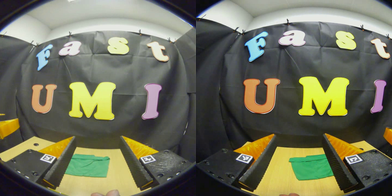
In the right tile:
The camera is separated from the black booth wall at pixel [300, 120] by 53.1 cm.
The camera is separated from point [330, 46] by 47.8 cm.
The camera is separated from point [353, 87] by 48.2 cm.
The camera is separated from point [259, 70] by 55.4 cm.
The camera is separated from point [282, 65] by 53.8 cm.
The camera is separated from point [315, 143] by 54.7 cm.
